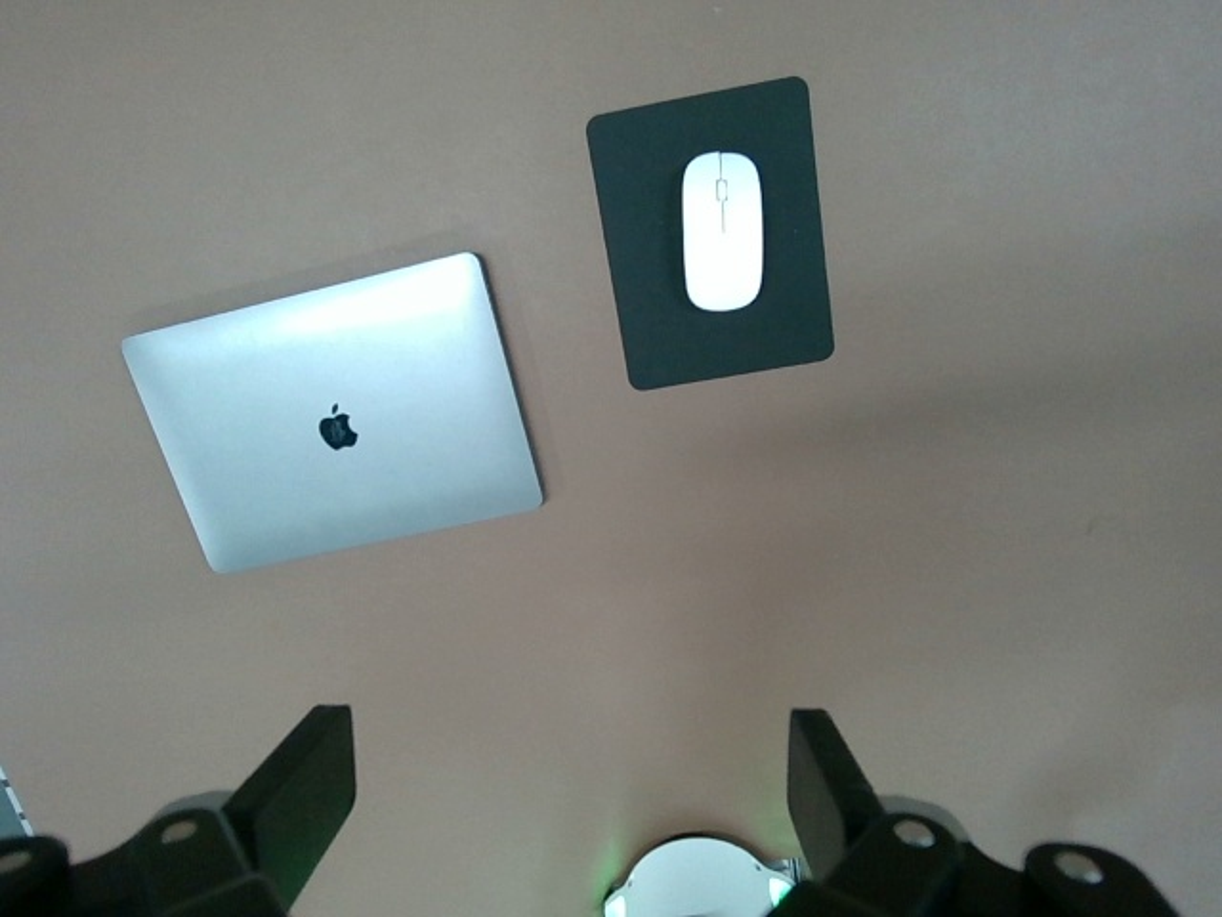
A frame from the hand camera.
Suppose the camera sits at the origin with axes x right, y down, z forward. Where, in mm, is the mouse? (77, -190, 537)
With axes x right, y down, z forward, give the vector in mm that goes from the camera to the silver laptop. (-222, -42, 605)
